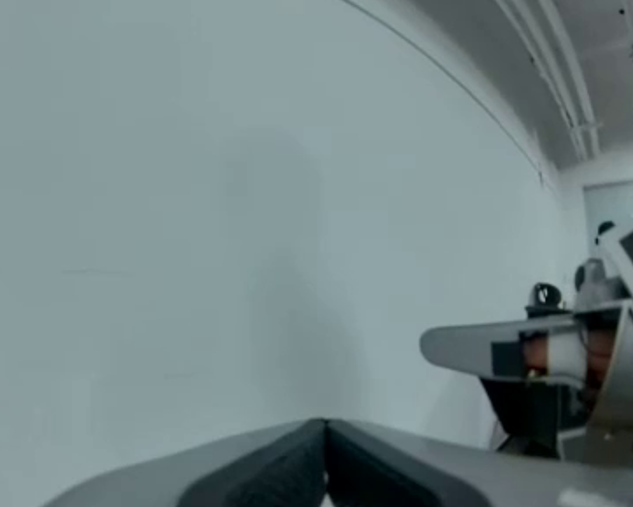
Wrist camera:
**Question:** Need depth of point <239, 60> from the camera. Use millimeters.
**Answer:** 577 mm

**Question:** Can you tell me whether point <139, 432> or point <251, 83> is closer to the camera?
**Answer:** point <139, 432>

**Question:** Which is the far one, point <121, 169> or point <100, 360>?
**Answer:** point <121, 169>

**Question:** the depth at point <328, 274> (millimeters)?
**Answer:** 641 mm

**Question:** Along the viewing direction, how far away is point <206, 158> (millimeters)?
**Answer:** 514 mm

